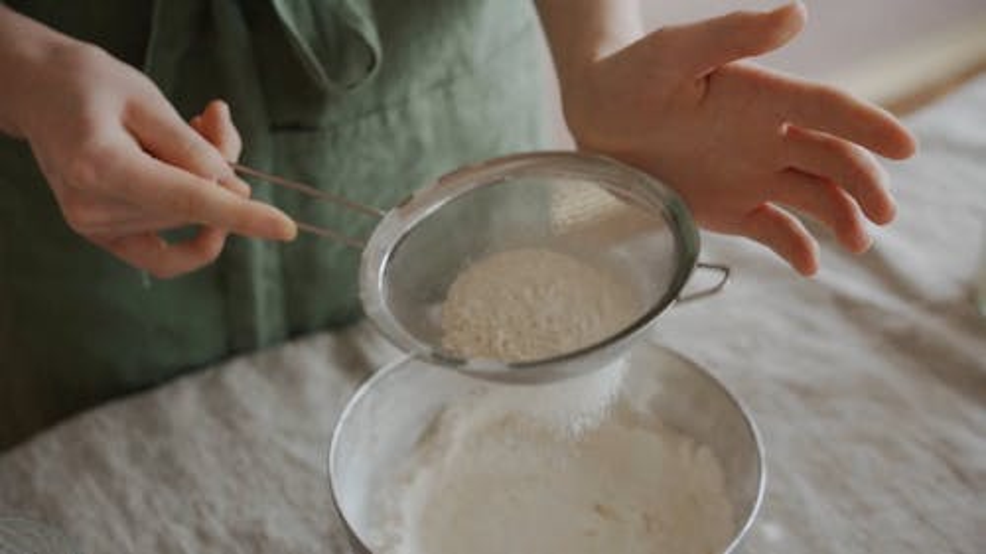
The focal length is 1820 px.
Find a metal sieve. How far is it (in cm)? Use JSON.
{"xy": [523, 219], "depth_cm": 96.8}
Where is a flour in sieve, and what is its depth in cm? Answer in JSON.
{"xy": [533, 306], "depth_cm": 91.7}
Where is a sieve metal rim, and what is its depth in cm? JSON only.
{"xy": [497, 174], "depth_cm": 96.4}
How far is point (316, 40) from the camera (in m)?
1.052
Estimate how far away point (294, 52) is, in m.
1.059
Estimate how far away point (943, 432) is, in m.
1.000
